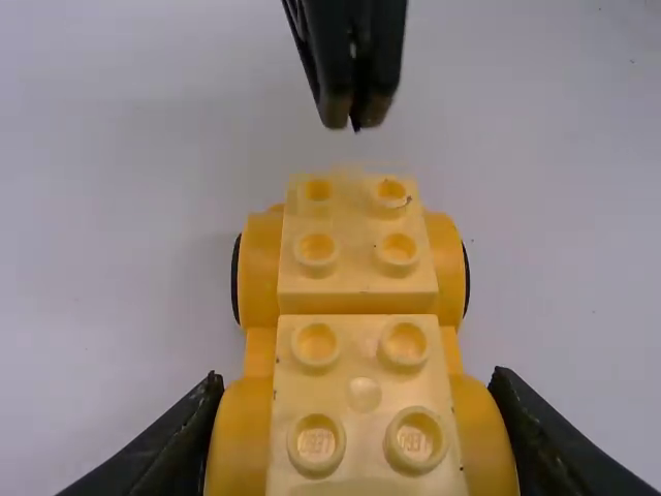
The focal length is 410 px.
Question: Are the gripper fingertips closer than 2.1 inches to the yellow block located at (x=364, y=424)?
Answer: yes

